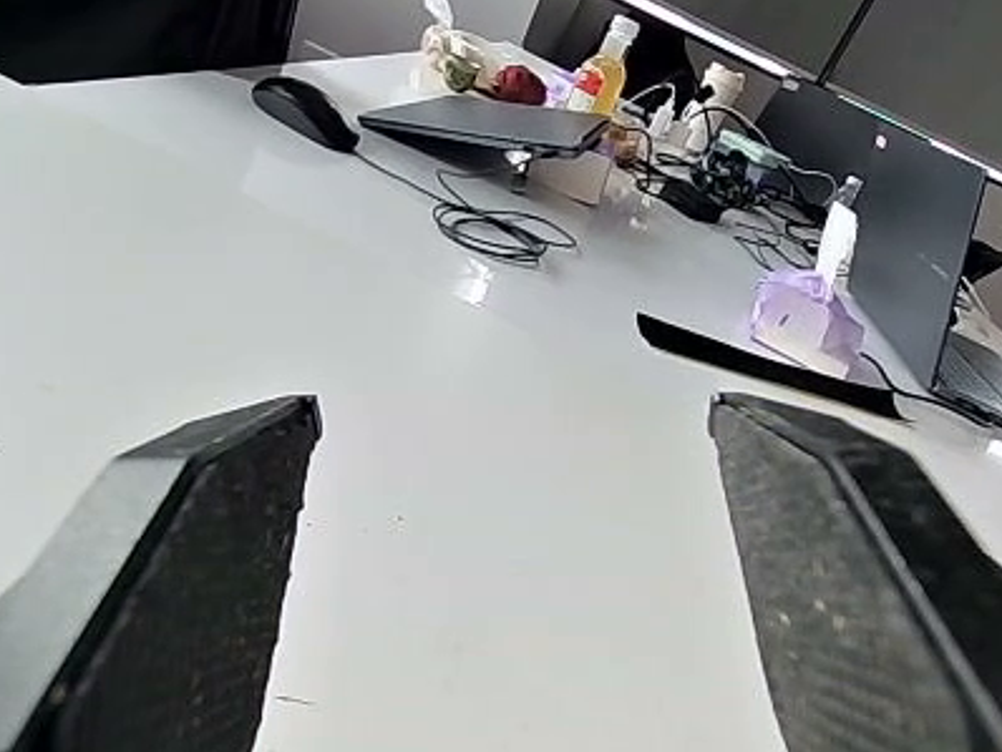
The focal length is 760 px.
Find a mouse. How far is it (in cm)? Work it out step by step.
Position in the image: (285, 99)
Opposite edges: (259, 82), (358, 138)
Size in the image = √((358 − 259)² + (138 − 82)²) = 114 px
Real size ≈ 10.1 cm
Distance = focal length × real size ÷ size in the image = 760 × 10.1 ÷ 114 = 67.3 cm
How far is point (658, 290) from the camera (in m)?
0.749
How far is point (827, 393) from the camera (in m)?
0.681
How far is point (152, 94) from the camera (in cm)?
62.4
